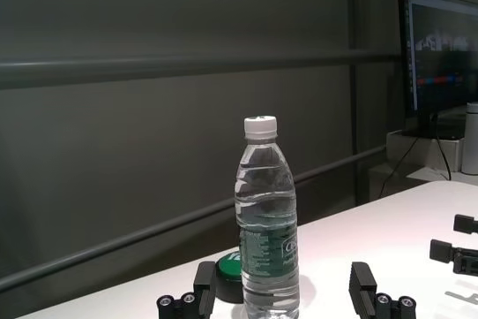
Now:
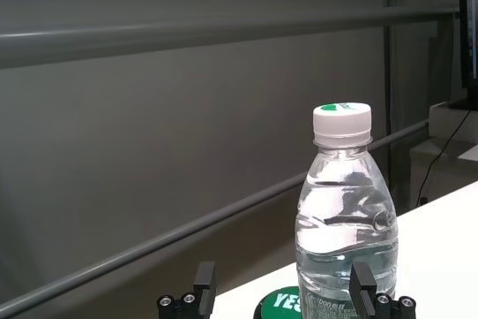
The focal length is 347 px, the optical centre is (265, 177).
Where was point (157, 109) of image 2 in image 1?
[148, 125]
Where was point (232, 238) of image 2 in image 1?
[209, 242]
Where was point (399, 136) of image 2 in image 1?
[359, 158]
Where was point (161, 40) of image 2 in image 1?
[156, 70]
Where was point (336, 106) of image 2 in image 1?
[259, 118]
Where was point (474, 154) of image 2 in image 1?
[421, 174]
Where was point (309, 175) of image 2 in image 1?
[241, 161]
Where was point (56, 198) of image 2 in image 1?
[58, 196]
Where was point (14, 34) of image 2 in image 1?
[45, 62]
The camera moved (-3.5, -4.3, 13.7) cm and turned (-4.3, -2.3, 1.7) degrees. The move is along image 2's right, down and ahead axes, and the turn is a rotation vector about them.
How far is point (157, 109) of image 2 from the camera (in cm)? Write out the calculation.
Match in image 1: (148, 125)
Lens distortion: small
With the camera's turn undone = (148, 125) rotated by (4.3, 2.3, -1.7) degrees = (160, 102)
Parallax in y = 102 − 109 = -7 px, too small to triangulate
Depth ≈ 74.6 cm
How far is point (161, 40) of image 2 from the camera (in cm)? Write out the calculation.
Match in image 1: (156, 70)
Lens distortion: small
With the camera's turn undone = (156, 70) rotated by (4.3, 2.3, -1.7) degrees = (165, 45)
Parallax in y = 45 − 40 = 5 px, too small to triangulate
Depth ≈ 51.7 cm
